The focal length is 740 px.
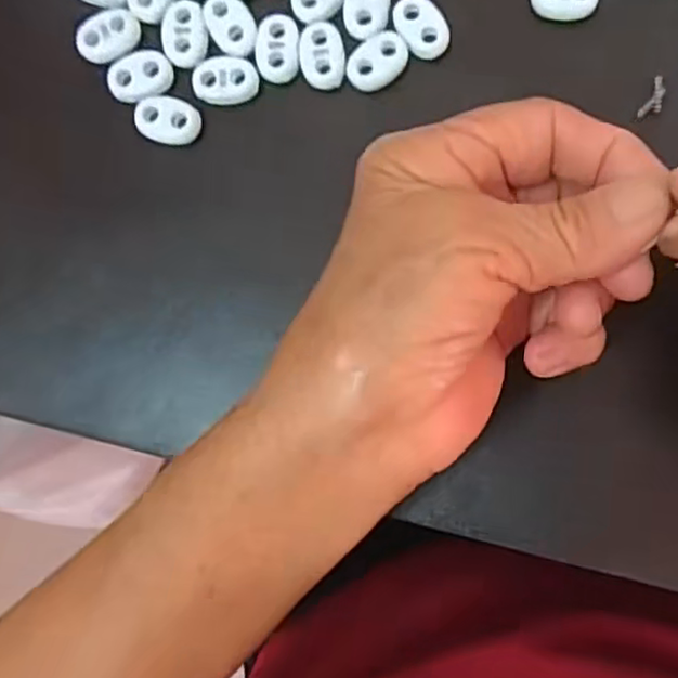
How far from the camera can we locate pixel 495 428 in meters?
0.24

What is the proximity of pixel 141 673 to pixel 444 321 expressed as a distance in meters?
0.14

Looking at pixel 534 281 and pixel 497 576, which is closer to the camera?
pixel 534 281

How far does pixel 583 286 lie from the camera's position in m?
0.19

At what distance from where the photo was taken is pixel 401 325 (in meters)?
0.17

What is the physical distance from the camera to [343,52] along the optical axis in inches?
10.24

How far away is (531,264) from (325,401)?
0.06m

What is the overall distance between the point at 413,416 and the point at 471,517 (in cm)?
8.1

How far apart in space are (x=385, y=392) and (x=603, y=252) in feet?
0.22

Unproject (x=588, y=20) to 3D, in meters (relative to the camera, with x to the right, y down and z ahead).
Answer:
(0.087, -0.110, 0.249)

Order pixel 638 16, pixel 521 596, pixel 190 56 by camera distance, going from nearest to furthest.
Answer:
pixel 638 16, pixel 190 56, pixel 521 596

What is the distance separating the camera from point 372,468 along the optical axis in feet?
0.61

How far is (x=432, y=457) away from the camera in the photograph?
0.639 feet

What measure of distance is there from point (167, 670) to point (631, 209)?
7.23 inches

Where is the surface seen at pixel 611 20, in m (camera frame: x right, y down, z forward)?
(0.094, -0.110, 0.247)

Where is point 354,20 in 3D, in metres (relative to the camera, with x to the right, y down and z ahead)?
(0.007, -0.109, 0.259)

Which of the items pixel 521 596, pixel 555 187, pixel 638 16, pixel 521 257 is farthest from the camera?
pixel 521 596

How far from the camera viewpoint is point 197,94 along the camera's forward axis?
0.27 meters

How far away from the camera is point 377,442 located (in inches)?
7.17

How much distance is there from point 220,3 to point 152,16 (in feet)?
0.08

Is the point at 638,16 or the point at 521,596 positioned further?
the point at 521,596

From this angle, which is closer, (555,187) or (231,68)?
(555,187)

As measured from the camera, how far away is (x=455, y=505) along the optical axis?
244mm
